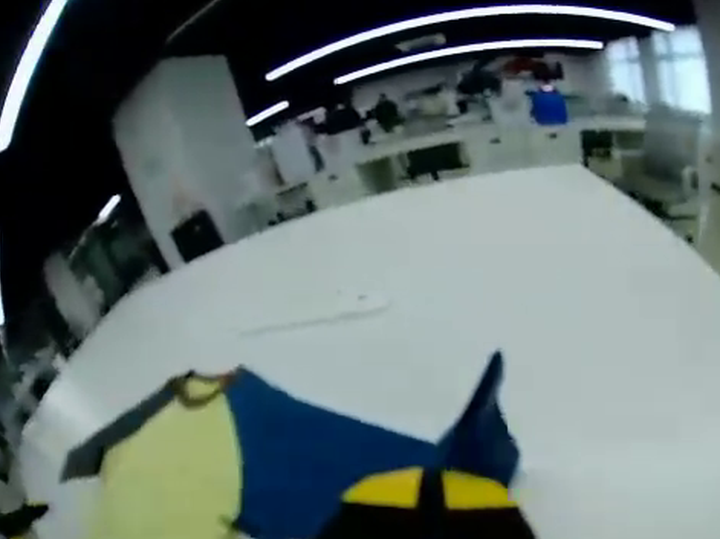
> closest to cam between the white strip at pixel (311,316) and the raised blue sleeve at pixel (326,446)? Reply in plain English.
Looks like the raised blue sleeve.
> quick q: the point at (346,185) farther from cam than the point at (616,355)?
Yes
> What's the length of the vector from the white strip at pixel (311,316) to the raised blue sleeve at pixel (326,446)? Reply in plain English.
~23.1 cm
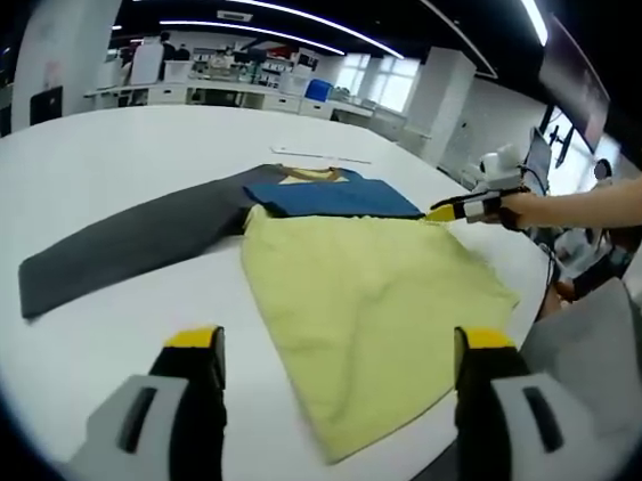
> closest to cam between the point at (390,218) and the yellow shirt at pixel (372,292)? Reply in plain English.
Looks like the yellow shirt at pixel (372,292).
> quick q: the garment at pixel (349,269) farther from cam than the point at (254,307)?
Yes
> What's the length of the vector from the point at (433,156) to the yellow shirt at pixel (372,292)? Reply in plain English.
~489.8 cm
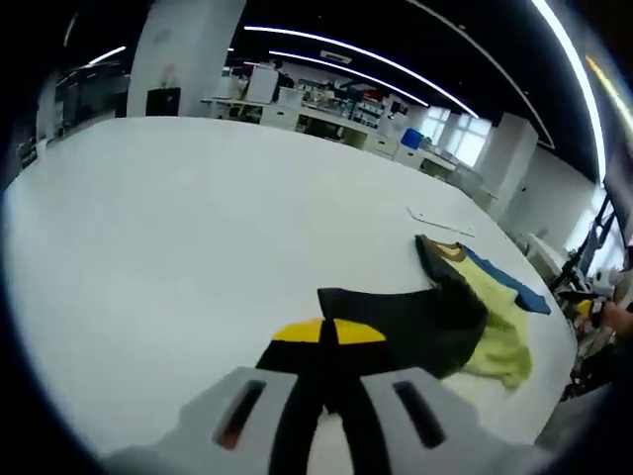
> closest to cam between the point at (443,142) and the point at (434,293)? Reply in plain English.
Looks like the point at (434,293).
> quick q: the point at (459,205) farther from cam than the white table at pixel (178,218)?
Yes
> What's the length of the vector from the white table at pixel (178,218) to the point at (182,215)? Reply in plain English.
~0.9 cm
